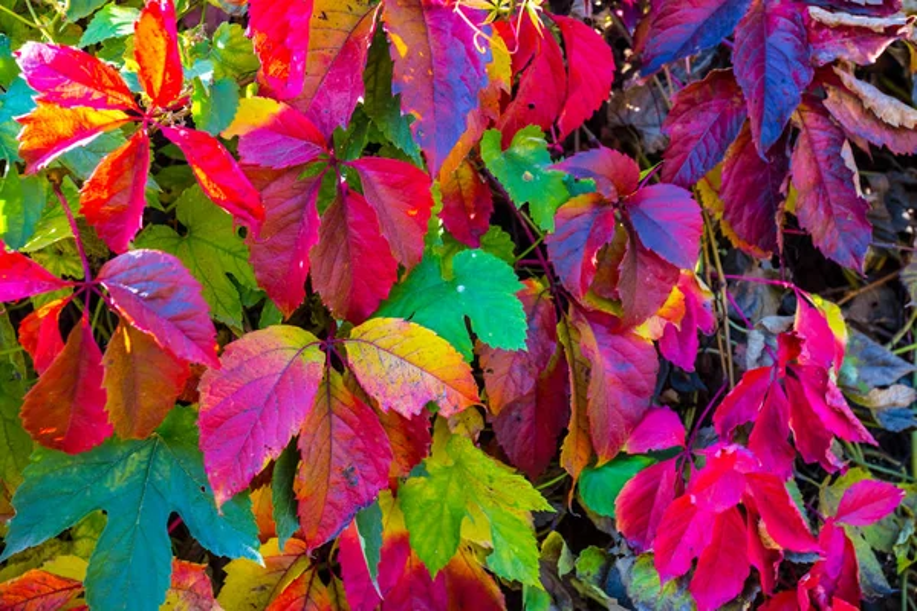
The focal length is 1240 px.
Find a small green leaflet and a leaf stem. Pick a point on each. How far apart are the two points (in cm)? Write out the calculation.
Small green leaflet: pixel (462, 300), depth ≈ 70.0 cm
Leaf stem: pixel (75, 232), depth ≈ 65.4 cm
Difference in the image plane ≈ 20.7 cm
Depth difference = 70.0 - 65.4 = 4.6 cm
Distance = sqrt(difference in the image plane^2 + depth difference^2) = sqrt(20.7^2 + 4.6^2) = 21.2 cm
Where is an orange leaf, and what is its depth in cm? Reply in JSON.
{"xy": [139, 382], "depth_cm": 62.5}
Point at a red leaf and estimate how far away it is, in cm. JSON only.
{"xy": [255, 404], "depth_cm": 63.9}
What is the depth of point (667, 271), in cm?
75.6
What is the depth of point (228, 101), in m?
0.659
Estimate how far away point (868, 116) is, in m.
0.820
